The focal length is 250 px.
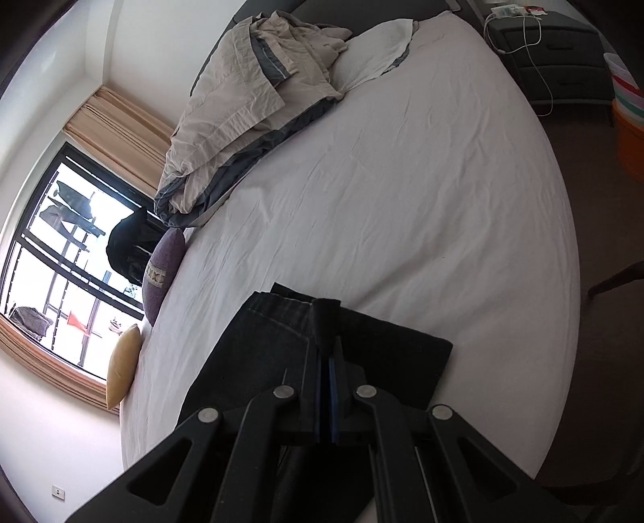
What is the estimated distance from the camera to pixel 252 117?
477 millimetres

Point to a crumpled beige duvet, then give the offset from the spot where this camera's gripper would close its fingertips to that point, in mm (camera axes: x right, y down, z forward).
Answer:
(242,109), offset (-190, -431, 334)

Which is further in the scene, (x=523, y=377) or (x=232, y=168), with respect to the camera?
(x=232, y=168)

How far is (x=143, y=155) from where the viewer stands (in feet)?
4.75

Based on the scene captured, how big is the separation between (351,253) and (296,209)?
14.5 centimetres

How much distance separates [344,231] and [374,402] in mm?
174

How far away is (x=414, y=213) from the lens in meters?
0.18

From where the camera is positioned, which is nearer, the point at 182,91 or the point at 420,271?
the point at 420,271

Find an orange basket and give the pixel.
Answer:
[632, 137]

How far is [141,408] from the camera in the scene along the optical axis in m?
0.44

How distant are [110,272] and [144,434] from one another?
2.35m

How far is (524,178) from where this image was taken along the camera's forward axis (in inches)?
4.76

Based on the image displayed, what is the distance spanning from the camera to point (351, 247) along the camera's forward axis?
206 millimetres

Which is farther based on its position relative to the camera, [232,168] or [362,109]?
[232,168]

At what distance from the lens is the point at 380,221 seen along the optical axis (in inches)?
7.75

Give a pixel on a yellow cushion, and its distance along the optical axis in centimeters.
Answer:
[121,366], 68.5 centimeters

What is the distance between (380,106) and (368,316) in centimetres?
34.8

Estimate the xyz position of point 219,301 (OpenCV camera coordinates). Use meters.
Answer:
(-0.152, 0.036, 0.346)

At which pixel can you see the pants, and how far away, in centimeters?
[262, 354], 18.1 centimeters

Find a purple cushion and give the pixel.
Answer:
(163, 270)

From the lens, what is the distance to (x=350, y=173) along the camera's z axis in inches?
10.64

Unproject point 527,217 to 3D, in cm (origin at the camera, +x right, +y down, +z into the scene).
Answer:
(12.8, -3.7, 11.2)

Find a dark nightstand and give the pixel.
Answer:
(560, 60)
